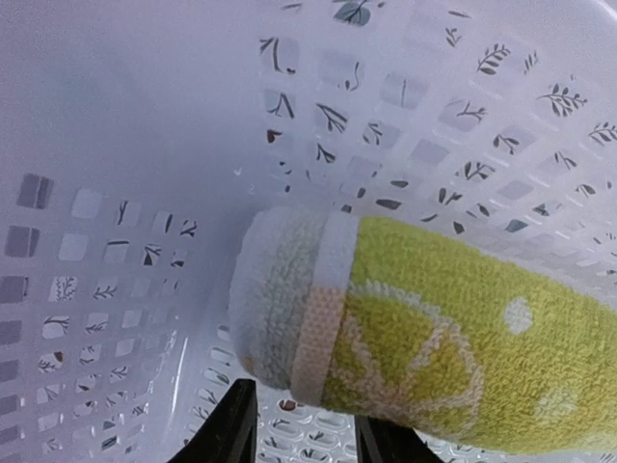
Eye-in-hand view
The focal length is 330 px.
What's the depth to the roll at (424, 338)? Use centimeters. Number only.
5.8
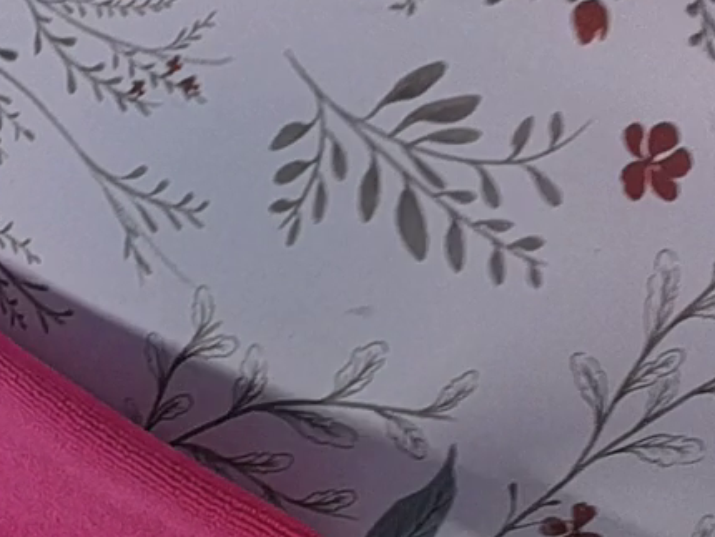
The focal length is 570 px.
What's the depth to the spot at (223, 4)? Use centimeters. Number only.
11.4
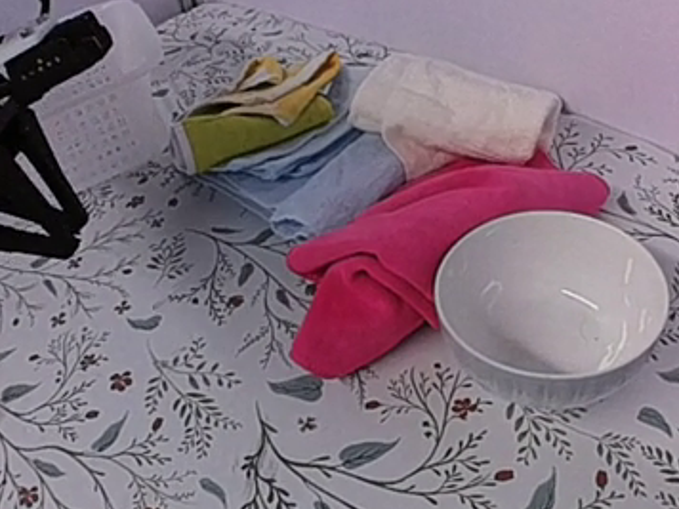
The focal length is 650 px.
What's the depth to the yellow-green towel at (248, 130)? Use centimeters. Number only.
50.8
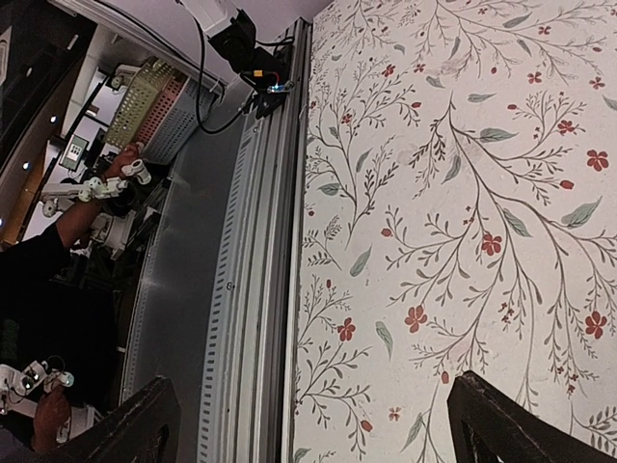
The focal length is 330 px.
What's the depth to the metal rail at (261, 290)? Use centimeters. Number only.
36.3
